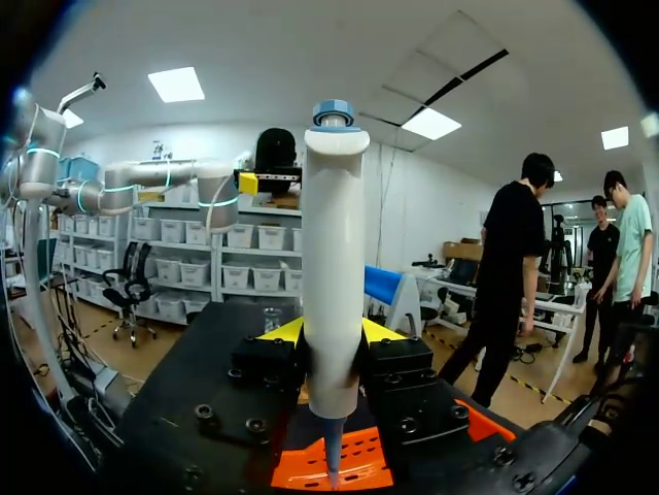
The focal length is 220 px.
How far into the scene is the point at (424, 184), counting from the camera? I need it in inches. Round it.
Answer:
The point at (424, 184) sits about 130 inches away.
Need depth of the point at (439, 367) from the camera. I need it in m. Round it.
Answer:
Roughly 1.58 metres from the viewpoint.
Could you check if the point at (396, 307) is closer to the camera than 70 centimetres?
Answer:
yes
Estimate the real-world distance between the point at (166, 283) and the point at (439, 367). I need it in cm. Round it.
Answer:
That's roughly 284 centimetres.
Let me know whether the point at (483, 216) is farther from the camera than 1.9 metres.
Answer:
yes
